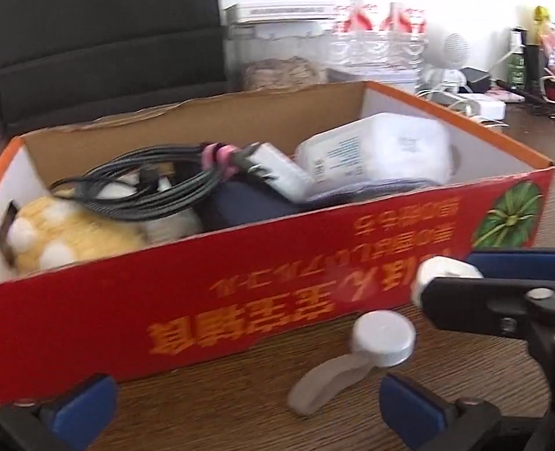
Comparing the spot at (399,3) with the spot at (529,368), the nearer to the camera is the spot at (529,368).
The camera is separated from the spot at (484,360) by 0.187 meters.
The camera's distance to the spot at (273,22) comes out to 0.407 meters.
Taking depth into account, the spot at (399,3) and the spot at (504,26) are 0.275 meters apart.
